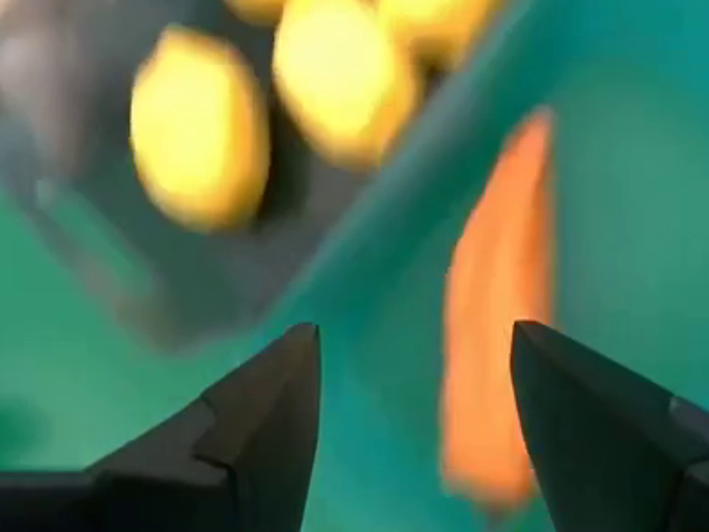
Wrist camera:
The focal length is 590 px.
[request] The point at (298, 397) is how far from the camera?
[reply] The depth of the point at (298, 397) is 7.3 cm.
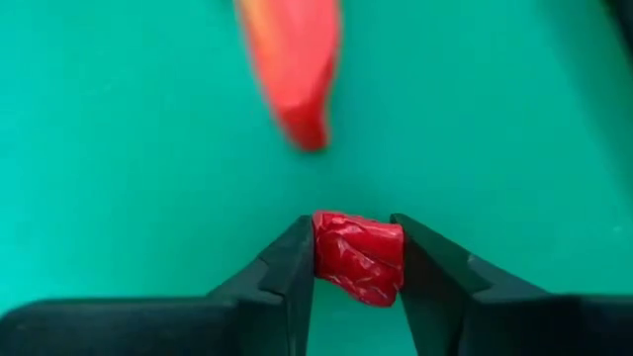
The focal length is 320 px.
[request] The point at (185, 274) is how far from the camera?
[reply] The depth of the point at (185, 274) is 11.9 cm.
